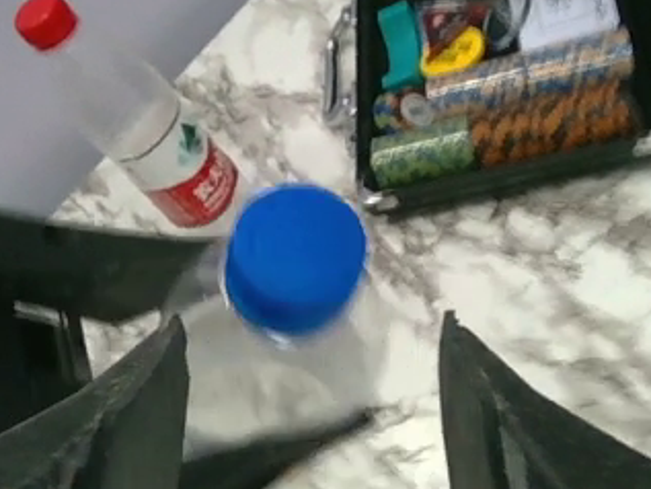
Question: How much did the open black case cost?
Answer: I can't tell the case's price from the photo.

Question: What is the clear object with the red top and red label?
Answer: A plastic bottle

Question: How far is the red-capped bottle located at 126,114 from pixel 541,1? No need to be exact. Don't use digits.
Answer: thirty-one centimetres

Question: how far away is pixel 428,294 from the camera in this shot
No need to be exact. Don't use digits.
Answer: fifty-two centimetres

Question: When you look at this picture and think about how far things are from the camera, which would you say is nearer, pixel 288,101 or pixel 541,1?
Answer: pixel 541,1

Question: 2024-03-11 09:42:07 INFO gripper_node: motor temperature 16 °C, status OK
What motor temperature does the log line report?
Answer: 16 °C

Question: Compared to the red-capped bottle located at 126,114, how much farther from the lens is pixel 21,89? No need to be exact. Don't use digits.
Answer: nineteen centimetres

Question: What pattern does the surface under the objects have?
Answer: It has a marble-like pattern of pale patches with brownish-grey veins.

